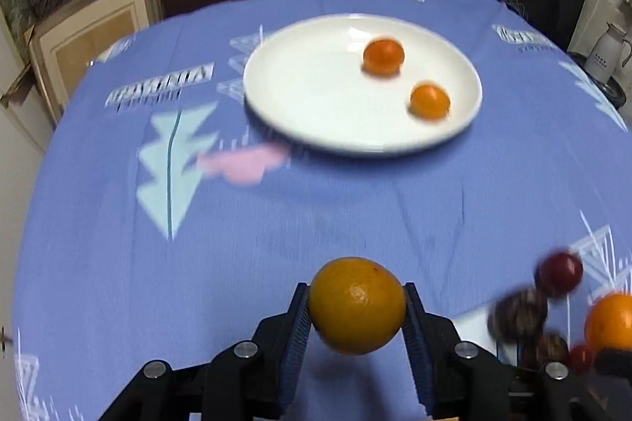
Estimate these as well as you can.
width of the yellowish orange? Roughly is fine. -> 34 millimeters
Which one is deeper in the image, the white plate or the yellowish orange? -> The white plate
Depth to the blue tablecloth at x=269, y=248, please. Roughly is fine. -> 228 millimeters
